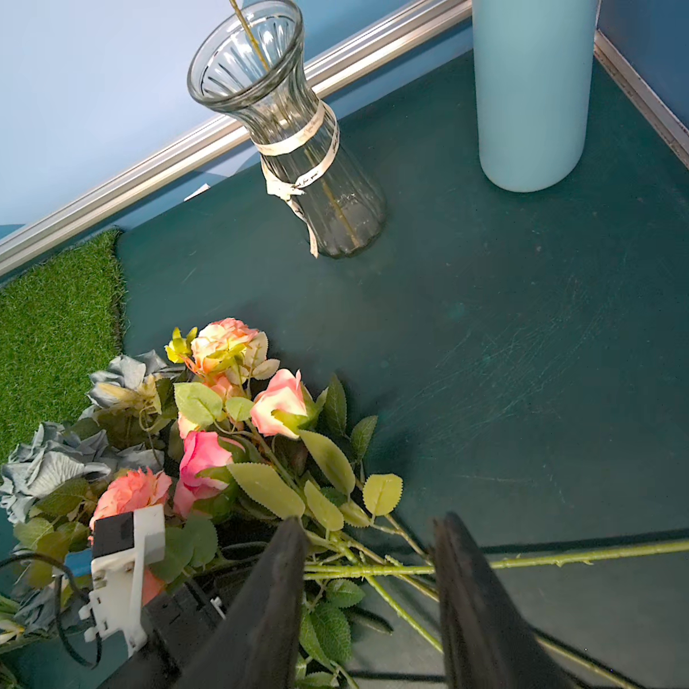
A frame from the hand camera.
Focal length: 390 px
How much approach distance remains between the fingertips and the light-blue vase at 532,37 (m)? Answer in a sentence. For the fingertips to be even with the light-blue vase at 532,37, the arm must advance 0.262 m.
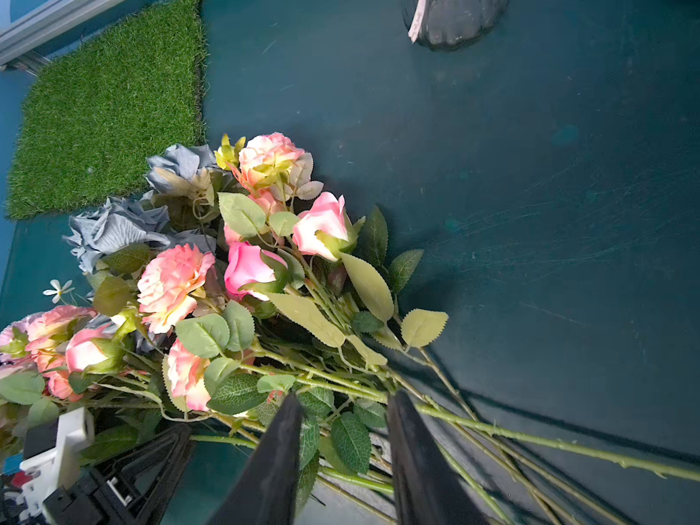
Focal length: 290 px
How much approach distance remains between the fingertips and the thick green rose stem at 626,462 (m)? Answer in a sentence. For the fingertips to be even with the thick green rose stem at 626,462, the arm must advance 0.060 m.
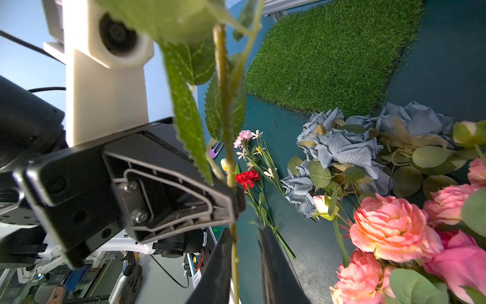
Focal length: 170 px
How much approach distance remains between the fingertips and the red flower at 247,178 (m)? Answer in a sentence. For the fingertips to be even with the red flower at 247,178, the arm must advance 0.295 m.
